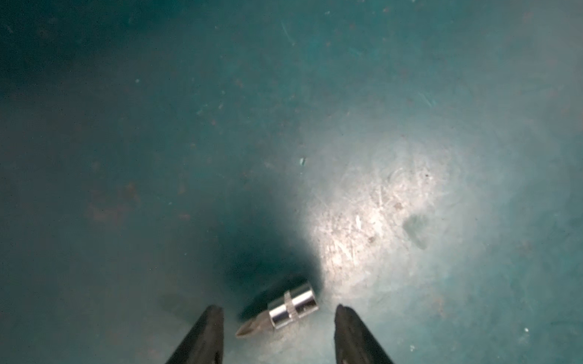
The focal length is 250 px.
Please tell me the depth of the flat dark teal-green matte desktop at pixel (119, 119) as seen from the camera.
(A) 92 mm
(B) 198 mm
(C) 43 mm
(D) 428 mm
A

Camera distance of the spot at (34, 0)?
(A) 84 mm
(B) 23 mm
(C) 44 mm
A

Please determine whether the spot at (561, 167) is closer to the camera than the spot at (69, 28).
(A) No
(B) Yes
A

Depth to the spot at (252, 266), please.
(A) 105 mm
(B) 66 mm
A

